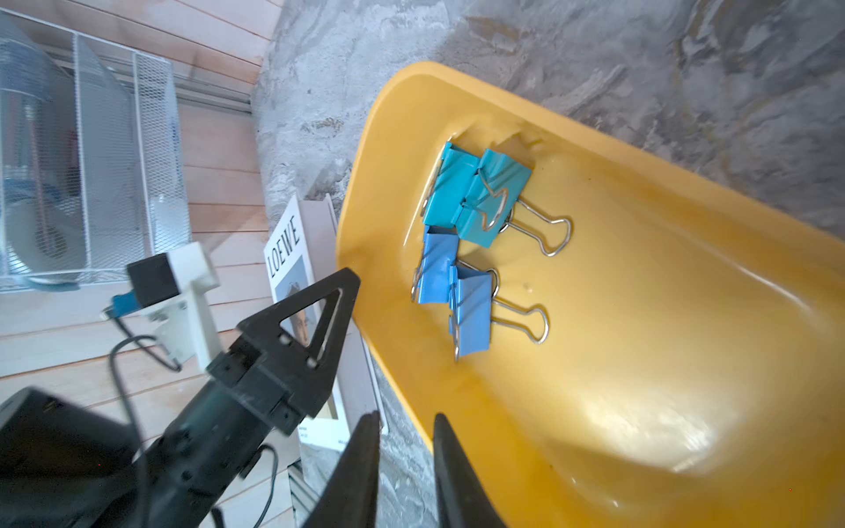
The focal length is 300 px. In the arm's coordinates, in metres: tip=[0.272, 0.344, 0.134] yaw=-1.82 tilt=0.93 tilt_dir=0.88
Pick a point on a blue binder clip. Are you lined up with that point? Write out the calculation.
Blue binder clip: pixel (429, 287)
Going straight down, the gripper lands at: (566, 340)
Offset right in the picture ≈ -0.088 m
Offset up in the picture ≈ 0.019 m
Picture right, in the arm's axes = (cos(yaw), sin(yaw)) = (cos(-1.82), sin(-1.82)) = (-0.247, -0.969)
Picture up, in the arm's axes = (-sin(yaw), cos(yaw)) = (0.969, -0.247)
Move = offset right · picture right + offset up · picture up = -0.088 · (-0.247, -0.969) + 0.019 · (0.969, -0.247) = (0.040, 0.081) m
Target = tip + move = (0.272, 0.344) + (0.040, 0.081) = (0.312, 0.425) m
Length of the move = √(0.040² + 0.081²) = 0.090 m
Lined up (within 0.02 m)? 0.090 ≥ 0.02, so no
